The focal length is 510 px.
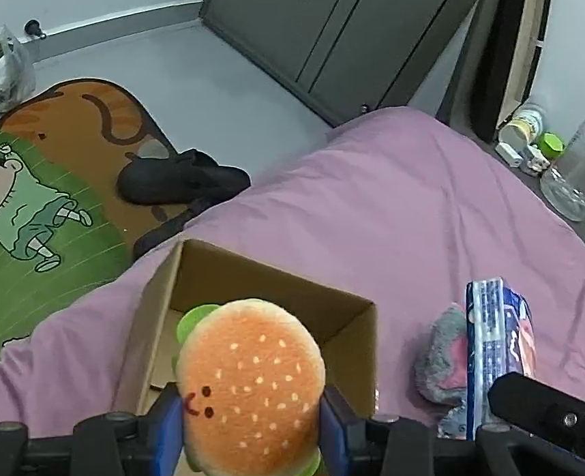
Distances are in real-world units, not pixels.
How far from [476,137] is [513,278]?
1.257 feet

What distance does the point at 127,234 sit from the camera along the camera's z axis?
95.2 centimetres

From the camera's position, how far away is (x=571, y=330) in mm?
585

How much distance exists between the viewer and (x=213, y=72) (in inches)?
56.25

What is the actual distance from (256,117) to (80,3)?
581mm

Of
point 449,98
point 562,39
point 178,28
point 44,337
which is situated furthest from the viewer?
point 178,28

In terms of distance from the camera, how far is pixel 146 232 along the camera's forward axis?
951 millimetres

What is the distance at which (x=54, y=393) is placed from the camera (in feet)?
1.015

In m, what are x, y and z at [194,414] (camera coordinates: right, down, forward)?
(-0.025, 0.045, 0.123)

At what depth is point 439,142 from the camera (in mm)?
700

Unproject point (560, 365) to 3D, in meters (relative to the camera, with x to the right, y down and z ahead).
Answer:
(0.325, 0.147, 0.537)

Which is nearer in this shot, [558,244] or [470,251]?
[470,251]

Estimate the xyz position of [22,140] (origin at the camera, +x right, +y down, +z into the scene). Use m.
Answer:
(-0.586, -0.223, 0.987)

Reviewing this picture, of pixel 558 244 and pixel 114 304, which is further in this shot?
pixel 558 244

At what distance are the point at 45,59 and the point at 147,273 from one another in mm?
1073

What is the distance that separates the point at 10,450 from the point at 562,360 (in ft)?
2.015

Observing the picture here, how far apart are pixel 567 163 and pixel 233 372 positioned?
893 mm

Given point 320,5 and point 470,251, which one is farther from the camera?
point 320,5

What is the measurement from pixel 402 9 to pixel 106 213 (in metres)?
0.882

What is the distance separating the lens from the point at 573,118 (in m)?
1.058

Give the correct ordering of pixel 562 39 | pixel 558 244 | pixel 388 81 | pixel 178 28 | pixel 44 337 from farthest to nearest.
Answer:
pixel 178 28 → pixel 388 81 → pixel 562 39 → pixel 558 244 → pixel 44 337

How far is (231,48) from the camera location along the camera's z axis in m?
1.550

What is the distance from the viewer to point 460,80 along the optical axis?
788 mm
